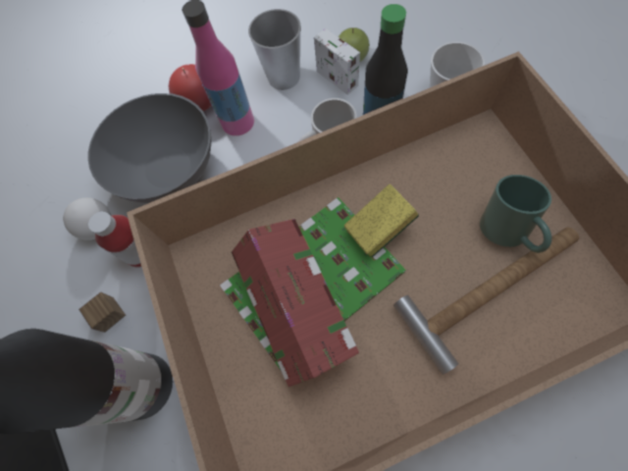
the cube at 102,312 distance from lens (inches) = 23
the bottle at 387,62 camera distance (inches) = 21
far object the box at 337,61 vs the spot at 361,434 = box at 337,61
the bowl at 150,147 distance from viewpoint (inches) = 28
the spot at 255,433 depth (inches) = 21
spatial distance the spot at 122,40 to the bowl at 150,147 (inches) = 11
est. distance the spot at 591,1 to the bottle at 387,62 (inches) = 21
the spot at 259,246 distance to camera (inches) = 20
